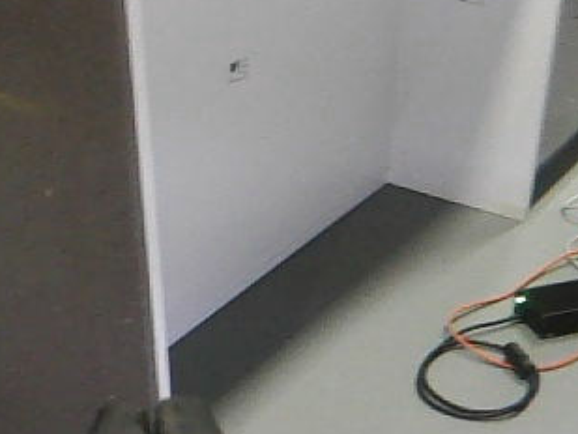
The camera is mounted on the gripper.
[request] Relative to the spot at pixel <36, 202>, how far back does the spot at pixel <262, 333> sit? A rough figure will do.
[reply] It's 0.6 metres farther away.
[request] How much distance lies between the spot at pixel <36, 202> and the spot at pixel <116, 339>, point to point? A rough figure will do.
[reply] That's roughly 0.2 metres.
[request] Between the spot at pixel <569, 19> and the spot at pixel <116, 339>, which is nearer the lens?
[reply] The spot at pixel <116, 339>, it seems.
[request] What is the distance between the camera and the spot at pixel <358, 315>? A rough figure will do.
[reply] Its depth is about 1.7 metres.
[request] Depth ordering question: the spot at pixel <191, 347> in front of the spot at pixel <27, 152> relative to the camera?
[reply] no
